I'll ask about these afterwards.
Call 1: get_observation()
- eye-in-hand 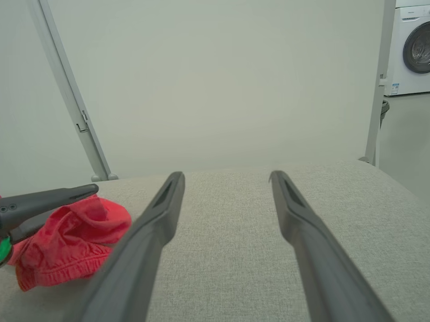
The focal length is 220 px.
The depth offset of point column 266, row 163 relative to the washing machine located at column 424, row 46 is -913 millimeters.
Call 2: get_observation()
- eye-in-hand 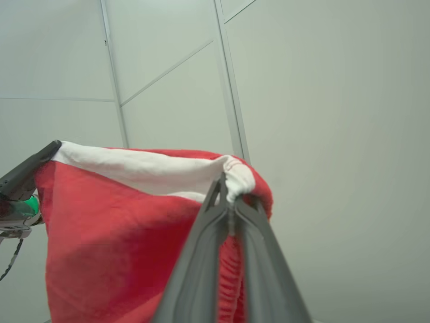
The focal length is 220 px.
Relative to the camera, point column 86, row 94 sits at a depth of 1215 millimeters.
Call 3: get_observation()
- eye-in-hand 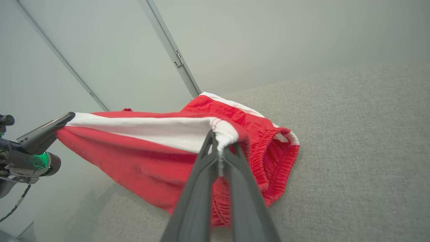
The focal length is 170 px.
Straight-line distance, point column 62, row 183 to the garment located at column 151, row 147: 531 millimeters.
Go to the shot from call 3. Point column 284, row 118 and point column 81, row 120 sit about 301 millimeters from each other.
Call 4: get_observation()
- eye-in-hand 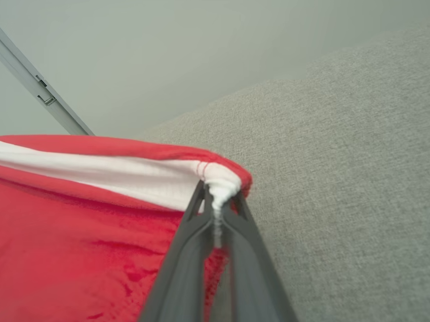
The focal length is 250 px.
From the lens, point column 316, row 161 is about 153 millimeters away.
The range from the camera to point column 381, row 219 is 112 millimeters.
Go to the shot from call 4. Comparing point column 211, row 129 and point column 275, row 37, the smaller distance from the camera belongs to point column 211, row 129.
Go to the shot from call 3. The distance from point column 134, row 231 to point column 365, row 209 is 269 millimeters.
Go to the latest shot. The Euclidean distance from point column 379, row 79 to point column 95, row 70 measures 593 millimeters.
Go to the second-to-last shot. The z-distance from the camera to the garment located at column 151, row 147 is 155 millimeters.
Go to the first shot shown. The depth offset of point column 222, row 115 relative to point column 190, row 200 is 319 millimeters.
